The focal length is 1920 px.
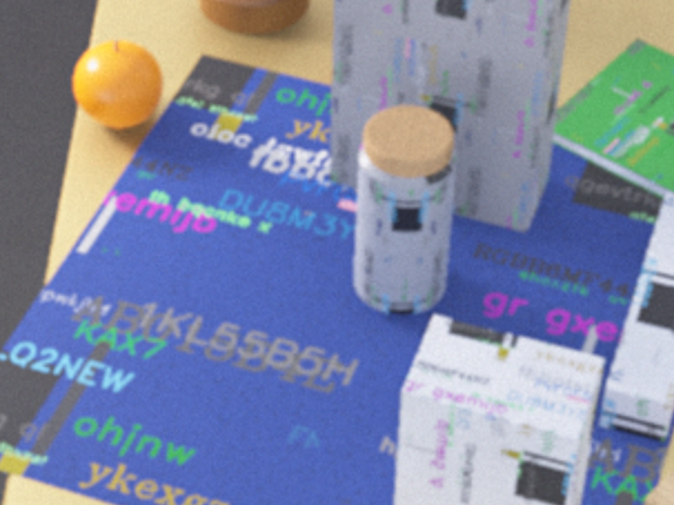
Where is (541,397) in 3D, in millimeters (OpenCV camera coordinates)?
(113, 80, 1066)

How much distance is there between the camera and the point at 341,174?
141.3cm

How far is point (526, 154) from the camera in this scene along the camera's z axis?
1338 millimetres

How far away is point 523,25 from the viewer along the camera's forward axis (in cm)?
126.4

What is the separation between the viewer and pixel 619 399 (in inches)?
48.62

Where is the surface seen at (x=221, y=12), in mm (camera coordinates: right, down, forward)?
(-93, -193, 1538)

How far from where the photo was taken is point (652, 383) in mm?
1235

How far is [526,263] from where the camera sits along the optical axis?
1.366 meters

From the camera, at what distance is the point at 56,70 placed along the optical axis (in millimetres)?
2818

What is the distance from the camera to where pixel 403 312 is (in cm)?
131.8

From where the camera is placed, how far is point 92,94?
142.4 centimetres
